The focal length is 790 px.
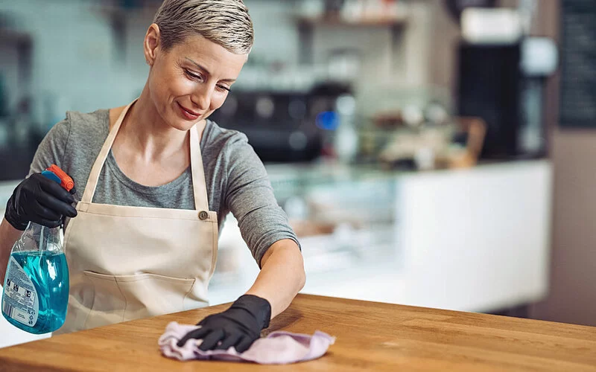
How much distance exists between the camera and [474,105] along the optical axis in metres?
5.31

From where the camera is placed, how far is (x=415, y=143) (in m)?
4.36

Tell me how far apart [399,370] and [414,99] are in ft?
13.3

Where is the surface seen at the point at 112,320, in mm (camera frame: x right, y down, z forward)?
(-393, 285, 1686)

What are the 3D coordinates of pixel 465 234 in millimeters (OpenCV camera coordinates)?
(910, 264, 4305)

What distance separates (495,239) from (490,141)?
891 mm

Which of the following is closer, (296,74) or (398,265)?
(398,265)

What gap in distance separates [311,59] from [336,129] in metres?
0.71

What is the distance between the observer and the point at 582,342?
4.41 ft

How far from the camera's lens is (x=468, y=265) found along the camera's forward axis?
4.34m

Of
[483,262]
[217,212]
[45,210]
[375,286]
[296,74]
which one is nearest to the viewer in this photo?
[45,210]

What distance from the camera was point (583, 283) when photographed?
205 inches

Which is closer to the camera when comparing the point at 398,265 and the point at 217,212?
the point at 217,212

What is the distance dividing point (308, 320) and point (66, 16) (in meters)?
3.48

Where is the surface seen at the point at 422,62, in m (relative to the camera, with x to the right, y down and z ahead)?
(0.90, -0.90, 5.75)

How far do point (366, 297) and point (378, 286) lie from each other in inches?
3.7

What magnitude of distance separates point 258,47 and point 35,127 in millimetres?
1895

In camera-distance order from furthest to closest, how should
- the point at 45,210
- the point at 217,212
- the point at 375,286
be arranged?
1. the point at 375,286
2. the point at 217,212
3. the point at 45,210

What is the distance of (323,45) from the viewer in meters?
5.81

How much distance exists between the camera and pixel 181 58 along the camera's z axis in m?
1.52

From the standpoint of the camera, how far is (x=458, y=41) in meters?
5.55

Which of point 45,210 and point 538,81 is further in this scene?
point 538,81

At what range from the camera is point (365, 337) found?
1337 millimetres
